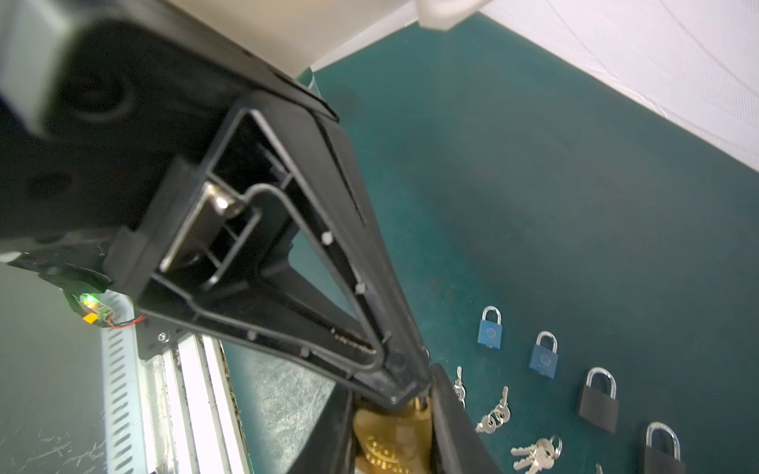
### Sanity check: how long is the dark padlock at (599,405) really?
Probably 5.3 centimetres.

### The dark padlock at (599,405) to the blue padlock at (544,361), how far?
Around 5.6 centimetres, point to point.

